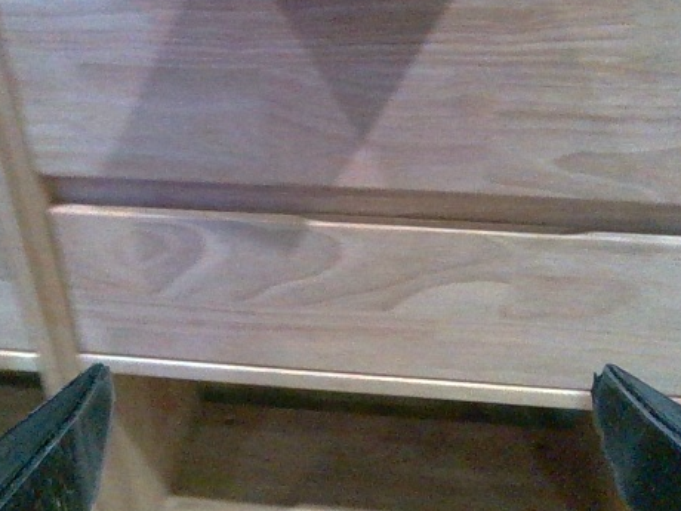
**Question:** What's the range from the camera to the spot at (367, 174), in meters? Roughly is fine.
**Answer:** Around 0.39m

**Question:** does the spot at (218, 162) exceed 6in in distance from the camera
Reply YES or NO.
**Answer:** YES

